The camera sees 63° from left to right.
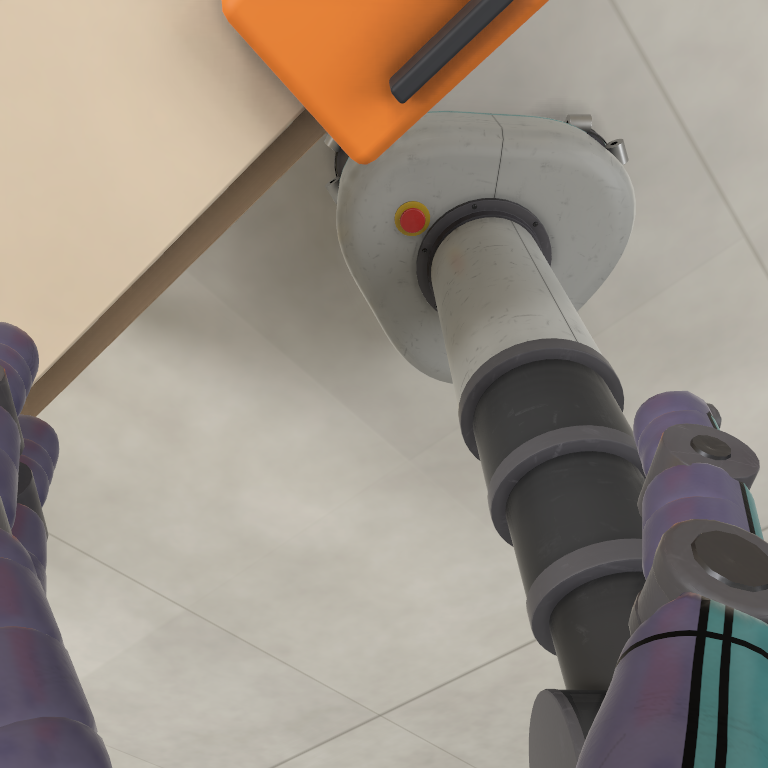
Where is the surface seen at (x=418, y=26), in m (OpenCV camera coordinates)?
(0.014, -0.145, 0.253)

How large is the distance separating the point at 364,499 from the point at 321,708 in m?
0.965

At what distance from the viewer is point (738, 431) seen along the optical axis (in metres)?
1.402

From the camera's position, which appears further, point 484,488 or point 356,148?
point 484,488

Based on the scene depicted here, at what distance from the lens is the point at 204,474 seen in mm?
1429

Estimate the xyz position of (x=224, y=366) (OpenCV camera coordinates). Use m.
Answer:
(-0.323, -0.035, 1.262)

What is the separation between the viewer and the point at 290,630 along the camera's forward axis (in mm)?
1783

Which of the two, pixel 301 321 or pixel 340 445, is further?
pixel 340 445

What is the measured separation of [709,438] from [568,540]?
1.137ft

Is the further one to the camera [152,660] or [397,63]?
[152,660]

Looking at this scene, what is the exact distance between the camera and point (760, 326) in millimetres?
1245

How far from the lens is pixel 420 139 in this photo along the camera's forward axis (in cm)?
77.5

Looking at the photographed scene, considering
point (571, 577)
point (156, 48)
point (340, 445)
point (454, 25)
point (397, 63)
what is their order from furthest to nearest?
point (340, 445), point (571, 577), point (156, 48), point (397, 63), point (454, 25)

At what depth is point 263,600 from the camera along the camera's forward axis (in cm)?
170.1

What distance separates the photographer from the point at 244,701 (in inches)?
78.53

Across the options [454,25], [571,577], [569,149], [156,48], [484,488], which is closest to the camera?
[454,25]

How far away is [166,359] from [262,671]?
113.3cm

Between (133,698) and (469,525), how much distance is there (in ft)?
4.128

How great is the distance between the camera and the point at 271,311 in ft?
3.914

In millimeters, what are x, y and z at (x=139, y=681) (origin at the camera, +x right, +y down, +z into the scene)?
(-749, 912, 1911)

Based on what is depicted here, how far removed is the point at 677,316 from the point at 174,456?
3.609 ft

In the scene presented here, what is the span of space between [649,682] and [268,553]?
63.90 inches

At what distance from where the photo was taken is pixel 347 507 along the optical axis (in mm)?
1504
